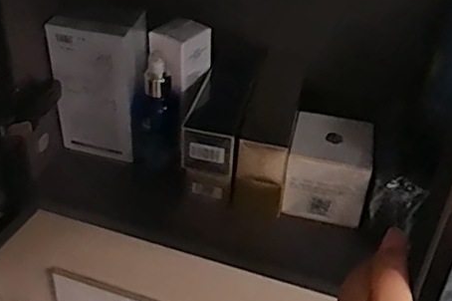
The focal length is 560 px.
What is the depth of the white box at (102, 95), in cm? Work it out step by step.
Opposite edges: (96, 10), (96, 155)
Real size ≈ 16.1 cm
Size in the image = 155 - 10 = 145 px
Distance from the camera = focal length × real size / size in the image = 560 × 16.1 / 145 = 62.2 cm
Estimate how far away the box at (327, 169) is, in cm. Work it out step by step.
Opposite edges: (338, 117), (317, 221)
Real size ≈ 10.8 cm
Size in the image = √((338 - 317)² + (221 - 117)²) = 106 px
Distance from the camera = focal length × real size / size in the image = 560 × 10.8 / 106 = 57.1 cm
